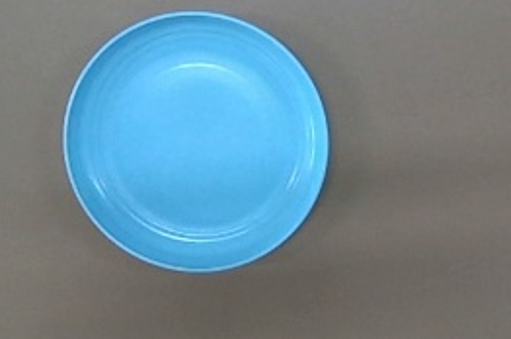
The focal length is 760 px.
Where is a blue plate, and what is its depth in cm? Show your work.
Pixel: (196, 127)
Edges: (65, 141), (326, 141)
Size in the image = 326 - 65 = 261 px
Actual size ≈ 19.6 cm
Distance from the camera = focal length * actual size / size in the image = 760 * 19.6 / 261 = 57.1 cm
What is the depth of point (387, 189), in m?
0.59
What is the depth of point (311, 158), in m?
0.57
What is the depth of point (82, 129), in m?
0.57
